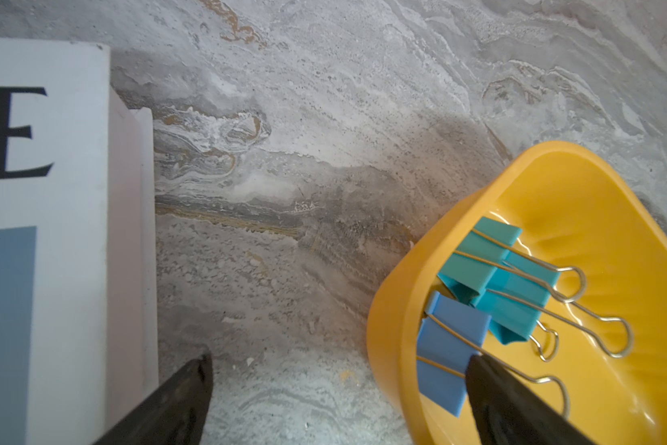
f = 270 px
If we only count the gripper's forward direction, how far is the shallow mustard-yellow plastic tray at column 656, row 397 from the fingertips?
0.042 m ahead.
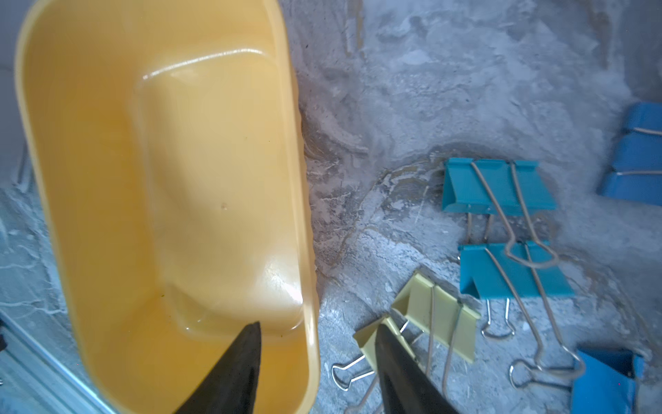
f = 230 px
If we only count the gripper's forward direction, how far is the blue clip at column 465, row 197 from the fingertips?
0.061 m ahead.
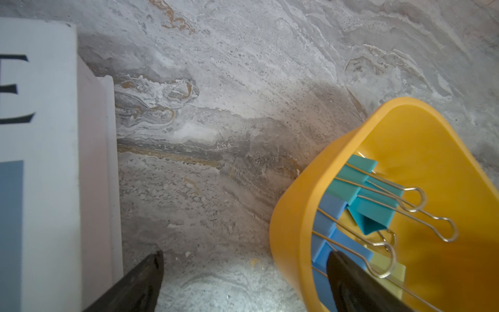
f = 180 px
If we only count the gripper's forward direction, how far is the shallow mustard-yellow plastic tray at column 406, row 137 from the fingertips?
0.064 m ahead.
